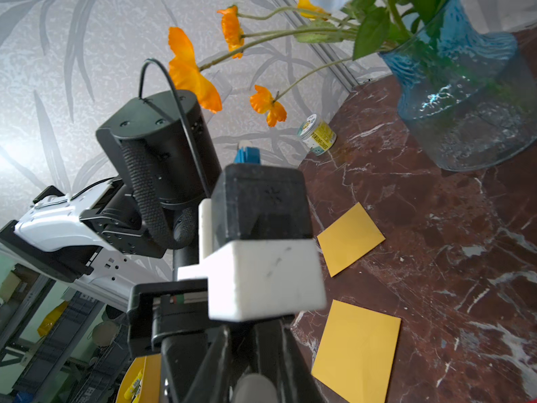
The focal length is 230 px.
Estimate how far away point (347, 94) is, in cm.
81.3
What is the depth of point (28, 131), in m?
0.634
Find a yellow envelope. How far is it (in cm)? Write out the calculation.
Pixel: (353, 361)
Edges: (319, 346), (391, 366)
Size in pixels = √((391 − 319)² + (366 − 346)²) = 75 px
Actual size ≈ 10.4 cm
Depth = focal length × actual size / size in pixels = 230 × 10.4 / 75 = 31.9 cm
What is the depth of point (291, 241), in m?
0.070
